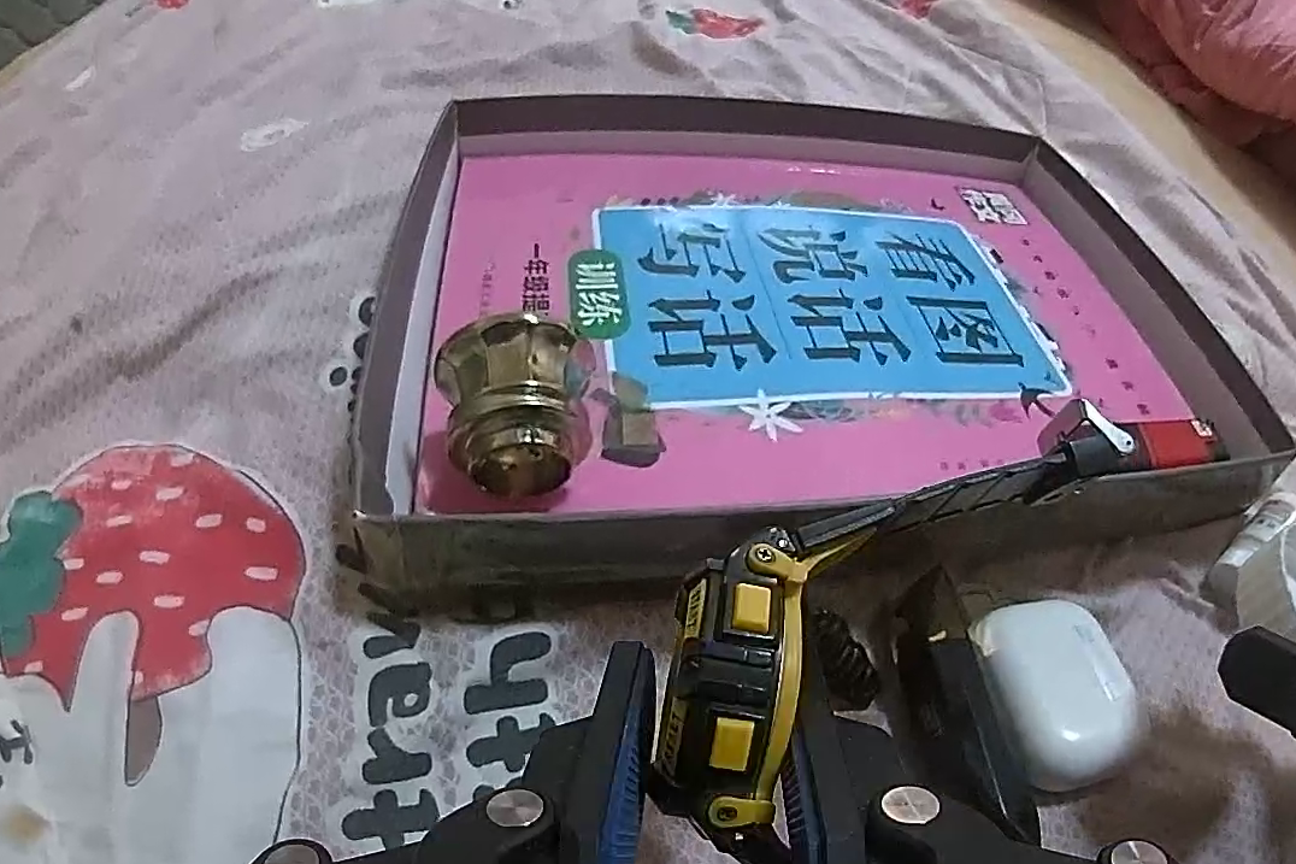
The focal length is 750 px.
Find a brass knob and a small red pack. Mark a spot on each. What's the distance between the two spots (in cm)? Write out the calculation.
Brass knob: at (506, 418), depth ~ 17.3 cm
Small red pack: at (1184, 441), depth ~ 23.3 cm
Gap across the image ~ 22.0 cm
Depth gap = 23.3 - 17.3 = 6.0 cm
Total distance = sqrt(gap across the image**2 + depth gap**2) = sqrt(22.0**2 + 6.0**2) = 22.8 cm
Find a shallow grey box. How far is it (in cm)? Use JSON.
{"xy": [572, 544], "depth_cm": 16.7}
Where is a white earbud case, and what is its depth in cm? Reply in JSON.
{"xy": [1056, 695], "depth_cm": 17.5}
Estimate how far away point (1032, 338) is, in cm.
27.7
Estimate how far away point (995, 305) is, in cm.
28.7
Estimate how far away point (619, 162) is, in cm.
31.5
